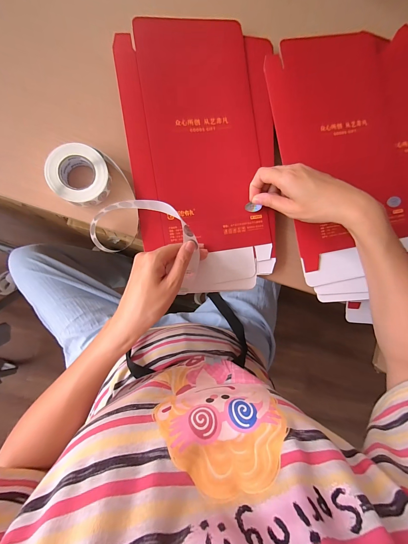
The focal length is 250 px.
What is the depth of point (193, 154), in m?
0.344
